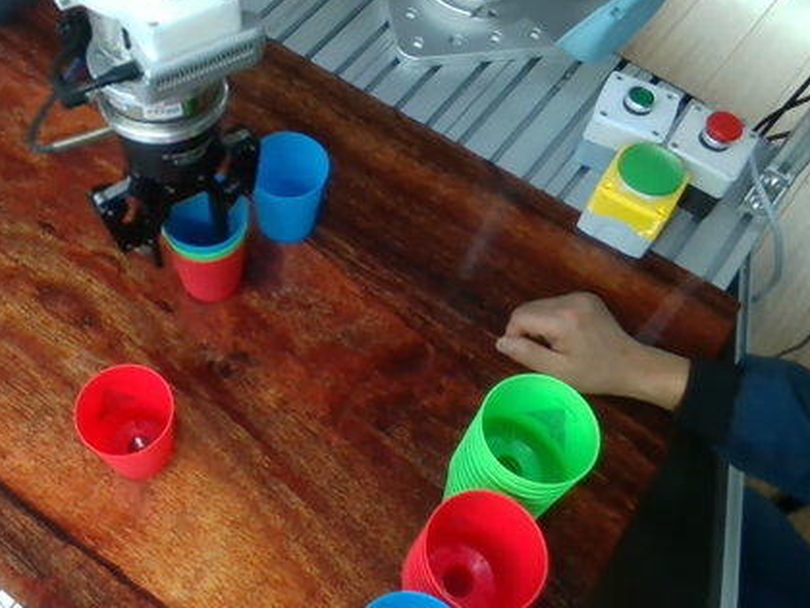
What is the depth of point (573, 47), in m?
0.89
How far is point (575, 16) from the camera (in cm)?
86.8
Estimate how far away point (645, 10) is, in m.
0.89
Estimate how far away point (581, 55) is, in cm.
89.1
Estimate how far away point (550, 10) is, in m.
0.89
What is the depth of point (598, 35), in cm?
86.2
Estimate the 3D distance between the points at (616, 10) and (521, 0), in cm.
10.5
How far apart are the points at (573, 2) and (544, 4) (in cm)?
3.4
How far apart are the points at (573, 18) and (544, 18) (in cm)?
3.6
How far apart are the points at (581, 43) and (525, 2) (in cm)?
7.6
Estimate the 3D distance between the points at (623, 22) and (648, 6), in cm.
3.7
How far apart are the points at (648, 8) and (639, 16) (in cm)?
1.2
